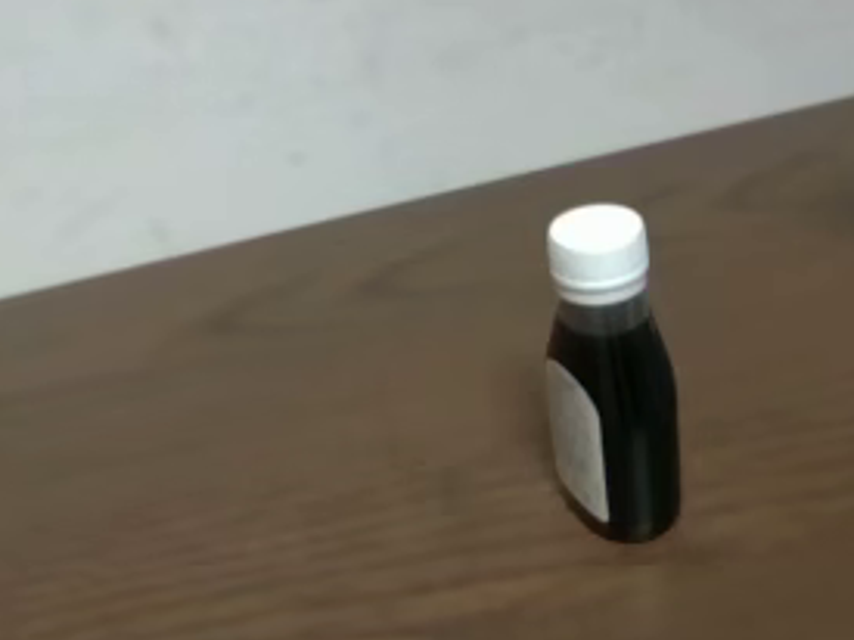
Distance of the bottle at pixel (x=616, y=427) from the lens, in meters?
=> 0.319 meters.
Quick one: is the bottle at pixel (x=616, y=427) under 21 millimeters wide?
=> No.
